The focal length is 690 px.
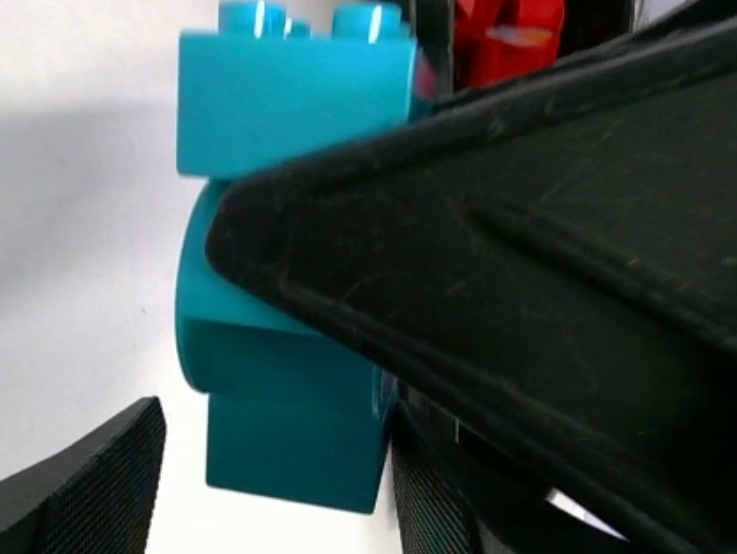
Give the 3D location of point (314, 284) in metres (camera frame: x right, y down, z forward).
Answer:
(-0.007, 0.001, 0.085)

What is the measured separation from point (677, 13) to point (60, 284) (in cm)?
18.9

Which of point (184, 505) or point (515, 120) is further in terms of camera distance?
point (184, 505)

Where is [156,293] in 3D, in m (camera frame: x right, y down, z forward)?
(-0.081, 0.006, 0.258)

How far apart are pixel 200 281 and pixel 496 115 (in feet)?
0.149

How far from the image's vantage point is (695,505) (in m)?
0.078

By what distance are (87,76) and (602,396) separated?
0.201 metres

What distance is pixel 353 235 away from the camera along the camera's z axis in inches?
3.26

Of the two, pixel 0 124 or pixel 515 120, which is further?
pixel 0 124

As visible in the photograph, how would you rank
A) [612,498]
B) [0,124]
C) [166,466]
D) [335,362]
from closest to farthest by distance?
[612,498] → [335,362] → [0,124] → [166,466]

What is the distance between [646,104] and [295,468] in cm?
7.5

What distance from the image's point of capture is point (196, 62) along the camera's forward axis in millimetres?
88

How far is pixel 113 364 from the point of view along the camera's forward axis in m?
0.245

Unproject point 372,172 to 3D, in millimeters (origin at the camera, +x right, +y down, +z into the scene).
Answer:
(0, -12, 80)

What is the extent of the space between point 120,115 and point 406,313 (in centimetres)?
18.6

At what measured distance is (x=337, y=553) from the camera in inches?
15.44

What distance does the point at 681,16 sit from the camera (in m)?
0.137

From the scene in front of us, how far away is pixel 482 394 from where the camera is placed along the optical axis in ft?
0.271

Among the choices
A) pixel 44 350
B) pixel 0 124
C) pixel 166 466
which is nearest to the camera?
pixel 0 124

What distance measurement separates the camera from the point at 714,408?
78 millimetres

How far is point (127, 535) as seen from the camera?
0.117 meters

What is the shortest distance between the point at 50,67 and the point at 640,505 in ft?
0.682

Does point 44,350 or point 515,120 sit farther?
point 44,350
